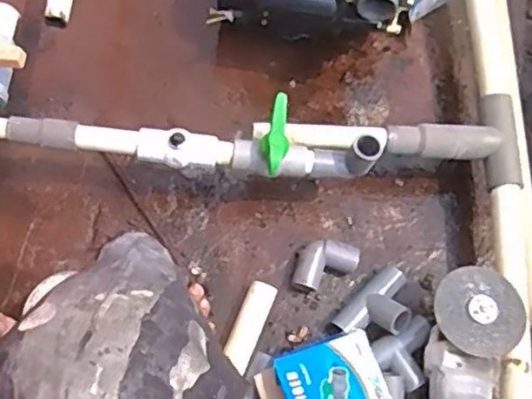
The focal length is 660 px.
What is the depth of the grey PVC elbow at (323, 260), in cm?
79.7
